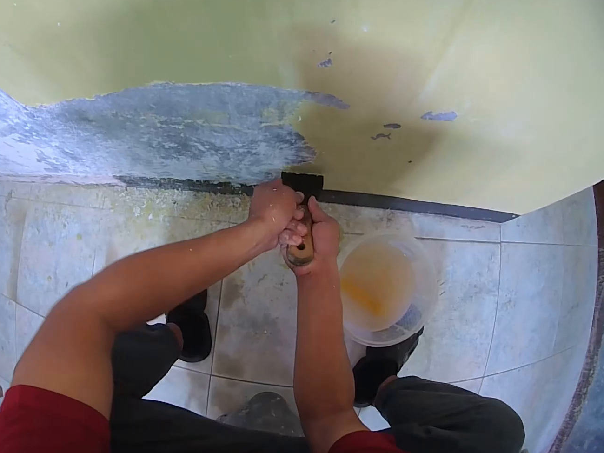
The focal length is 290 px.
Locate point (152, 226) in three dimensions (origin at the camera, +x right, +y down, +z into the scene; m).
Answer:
(-0.382, 0.004, 0.665)

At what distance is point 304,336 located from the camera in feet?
1.247

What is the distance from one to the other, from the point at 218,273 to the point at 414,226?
524mm

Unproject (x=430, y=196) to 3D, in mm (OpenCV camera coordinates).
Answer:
(276, -58, 560)

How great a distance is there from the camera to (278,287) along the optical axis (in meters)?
0.660

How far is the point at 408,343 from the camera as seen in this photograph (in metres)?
0.597

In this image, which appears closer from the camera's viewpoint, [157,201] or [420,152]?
[420,152]

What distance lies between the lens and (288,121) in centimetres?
33.5

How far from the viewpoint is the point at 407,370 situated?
25.10 inches

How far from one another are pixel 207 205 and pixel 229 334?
32.5cm

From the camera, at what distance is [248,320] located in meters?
0.644

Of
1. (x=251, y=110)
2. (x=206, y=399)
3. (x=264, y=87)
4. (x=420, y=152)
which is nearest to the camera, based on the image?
(x=264, y=87)

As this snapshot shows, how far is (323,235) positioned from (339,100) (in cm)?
18.1

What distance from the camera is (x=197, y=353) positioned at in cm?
61.5

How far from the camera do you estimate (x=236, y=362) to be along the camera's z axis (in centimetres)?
62.8

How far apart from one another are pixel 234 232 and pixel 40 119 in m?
0.366

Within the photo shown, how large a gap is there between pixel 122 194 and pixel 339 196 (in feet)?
1.912

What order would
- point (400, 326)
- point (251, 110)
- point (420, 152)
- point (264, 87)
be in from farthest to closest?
point (400, 326) > point (420, 152) > point (251, 110) > point (264, 87)

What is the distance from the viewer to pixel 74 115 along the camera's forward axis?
28.9 cm

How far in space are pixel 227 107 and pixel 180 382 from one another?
655 mm

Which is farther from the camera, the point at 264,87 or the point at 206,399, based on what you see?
the point at 206,399

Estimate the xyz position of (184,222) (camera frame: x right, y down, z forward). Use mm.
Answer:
(-295, -8, 675)

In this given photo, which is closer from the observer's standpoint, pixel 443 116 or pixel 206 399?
pixel 443 116
